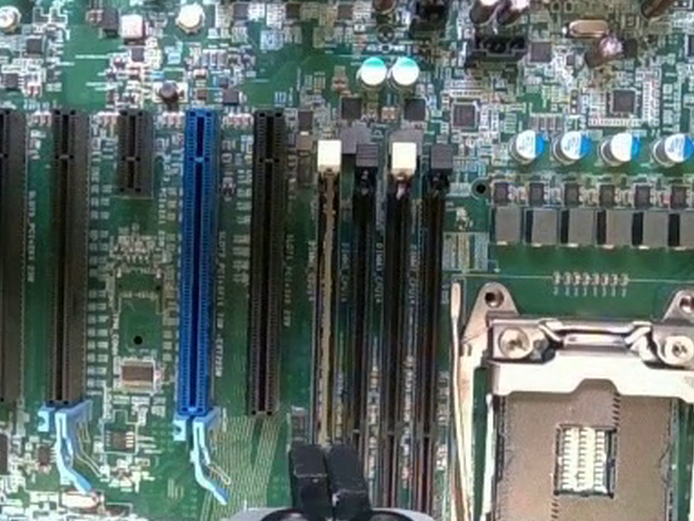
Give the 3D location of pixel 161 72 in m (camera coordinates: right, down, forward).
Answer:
(-0.057, -0.058, 0.216)

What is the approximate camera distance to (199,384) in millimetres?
208

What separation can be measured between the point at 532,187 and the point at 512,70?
0.115 ft

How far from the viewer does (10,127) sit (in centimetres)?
20.6

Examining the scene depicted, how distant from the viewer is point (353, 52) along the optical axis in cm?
21.7

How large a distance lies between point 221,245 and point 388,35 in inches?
3.16

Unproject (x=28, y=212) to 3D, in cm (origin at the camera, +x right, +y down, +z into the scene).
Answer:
(-9.9, -1.5, 21.4)

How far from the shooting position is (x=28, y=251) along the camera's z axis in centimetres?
21.4

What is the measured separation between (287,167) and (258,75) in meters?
0.029

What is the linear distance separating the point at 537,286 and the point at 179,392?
0.361 feet

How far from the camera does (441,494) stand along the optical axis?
0.713ft

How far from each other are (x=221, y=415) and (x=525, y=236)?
0.344ft

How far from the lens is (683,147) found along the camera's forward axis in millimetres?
212

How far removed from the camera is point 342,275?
21.5cm

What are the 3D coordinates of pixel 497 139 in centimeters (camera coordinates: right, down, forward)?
(4.4, -3.6, 21.9)

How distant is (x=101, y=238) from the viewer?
0.216 m

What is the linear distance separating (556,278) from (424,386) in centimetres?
5.0

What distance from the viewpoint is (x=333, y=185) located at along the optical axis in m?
0.209
